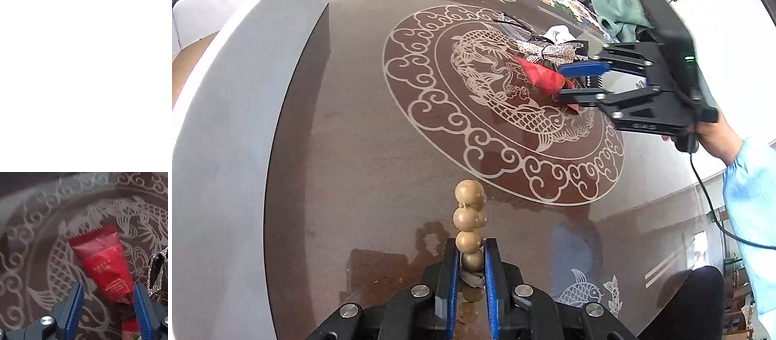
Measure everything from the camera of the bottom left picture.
Q1. Depth estimate for the red snack packet at x=104, y=262, please. (in inches) A rough figure will do. Tell me briefly.
A1. 5 inches, roughly.

Q2. Report the depth value at the spot at x=64, y=288. (in inches) A rough figure will do. Tell me briefly.
A2. Around 7 inches.

Q3. Compute the norm of the vector from the red snack packet at x=104, y=262 to the spot at x=146, y=196. (in inches) A rough figure will do. Tell me briefly.
A3. Around 5 inches, point to point.

Q4. what's the real distance the spot at x=20, y=218 to the spot at x=111, y=327
(in inches) A rough figure will do. Tell me briefly.
A4. About 6 inches apart.

